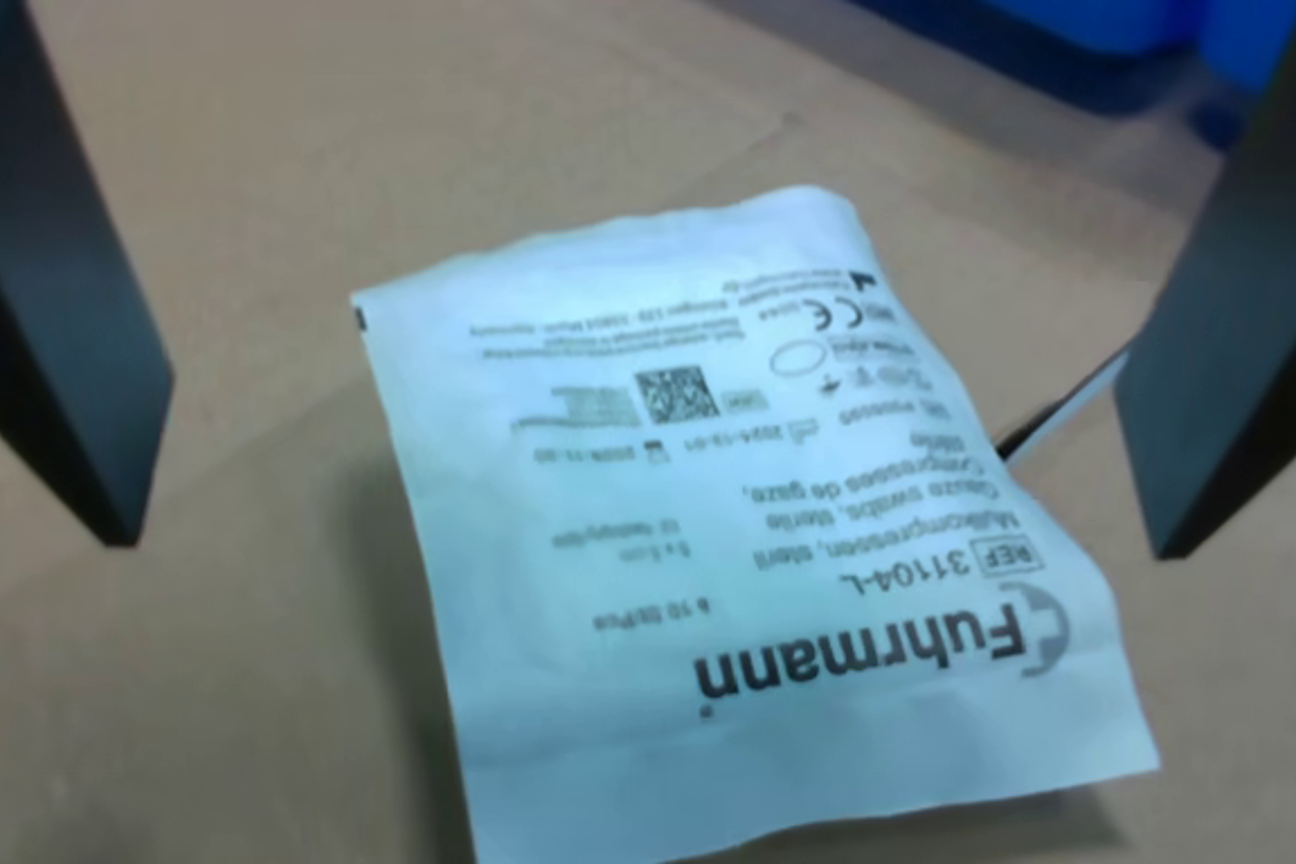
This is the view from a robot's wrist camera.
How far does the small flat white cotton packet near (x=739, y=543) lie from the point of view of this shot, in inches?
Approximately 5.7 in
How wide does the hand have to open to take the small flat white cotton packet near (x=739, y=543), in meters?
Approximately 0.067 m
